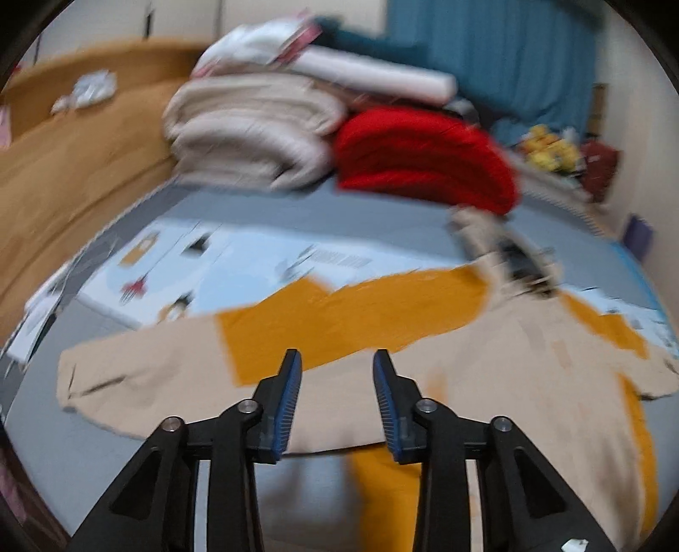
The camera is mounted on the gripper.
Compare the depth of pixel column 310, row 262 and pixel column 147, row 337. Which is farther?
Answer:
Pixel column 310, row 262.
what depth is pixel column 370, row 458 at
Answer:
0.221 metres.
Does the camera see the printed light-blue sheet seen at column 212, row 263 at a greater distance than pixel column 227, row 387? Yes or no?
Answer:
Yes.
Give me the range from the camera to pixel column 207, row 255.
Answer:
0.471 metres.
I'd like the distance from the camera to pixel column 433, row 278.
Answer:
0.441 metres.
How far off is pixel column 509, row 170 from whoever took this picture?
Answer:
0.589 metres.
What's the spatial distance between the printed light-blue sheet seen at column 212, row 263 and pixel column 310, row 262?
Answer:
0.189 metres.
